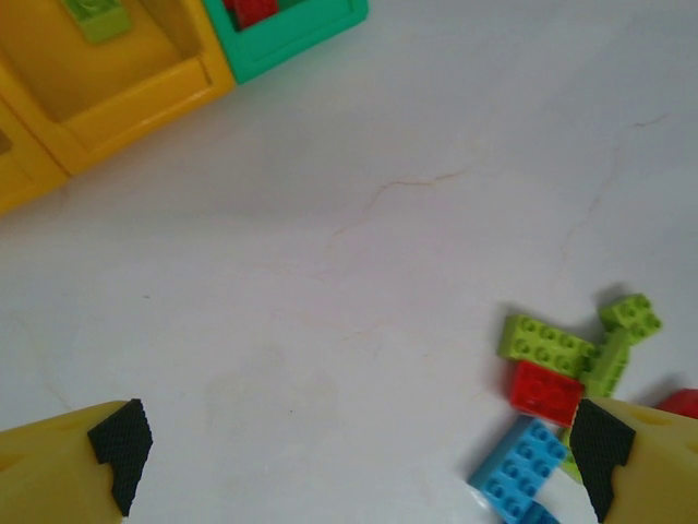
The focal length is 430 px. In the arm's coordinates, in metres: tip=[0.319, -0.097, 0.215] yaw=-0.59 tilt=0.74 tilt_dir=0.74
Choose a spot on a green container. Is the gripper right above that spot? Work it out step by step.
Green container: at (303, 22)
Spot straight below the gripper: (291, 393)
Error right in the image ≈ -0.002 m
Error up in the image ≈ 0.250 m
Image right, in the arm's axes = (cos(yaw), sin(yaw)) = (cos(-0.59), sin(-0.59)) = (0.831, -0.556)
Image up, in the arm's axes = (-sin(yaw), cos(yaw)) = (0.556, 0.831)
Move = error right · image right + error up · image up = -0.002 · (0.831, -0.556) + 0.250 · (0.556, 0.831) = (0.137, 0.209) m
Target = tip + move = (0.319, -0.097) + (0.137, 0.209) = (0.456, 0.112) m
Length of the move = √(0.137² + 0.209²) = 0.250 m
Lined up (within 0.02 m)? 0.250 ≥ 0.02, so no
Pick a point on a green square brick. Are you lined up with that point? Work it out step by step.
Green square brick: at (630, 313)
Spot straight below the gripper: (291, 393)
Error right in the image ≈ 0.254 m
Error up in the image ≈ 0.054 m
Image right, in the arm's axes = (cos(yaw), sin(yaw)) = (cos(-0.59), sin(-0.59)) = (0.831, -0.556)
Image up, in the arm's axes = (-sin(yaw), cos(yaw)) = (0.556, 0.831)
Move = error right · image right + error up · image up = 0.254 · (0.831, -0.556) + 0.054 · (0.556, 0.831) = (0.241, -0.096) m
Target = tip + move = (0.319, -0.097) + (0.241, -0.096) = (0.560, -0.193) m
Length of the move = √(0.241² + (-0.096)²) = 0.259 m
Lined up (within 0.02 m)? 0.259 ≥ 0.02, so no
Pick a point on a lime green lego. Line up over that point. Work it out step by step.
Lime green lego: at (103, 21)
Spot straight below the gripper: (291, 393)
Error right in the image ≈ -0.137 m
Error up in the image ≈ 0.244 m
Image right, in the arm's axes = (cos(yaw), sin(yaw)) = (cos(-0.59), sin(-0.59)) = (0.831, -0.556)
Image up, in the arm's axes = (-sin(yaw), cos(yaw)) = (0.556, 0.831)
Move = error right · image right + error up · image up = -0.137 · (0.831, -0.556) + 0.244 · (0.556, 0.831) = (0.022, 0.279) m
Target = tip + move = (0.319, -0.097) + (0.022, 0.279) = (0.341, 0.182) m
Length of the move = √(0.022² + 0.279²) = 0.280 m
Already lined up (within 0.02 m)? 0.280 ≥ 0.02, so no
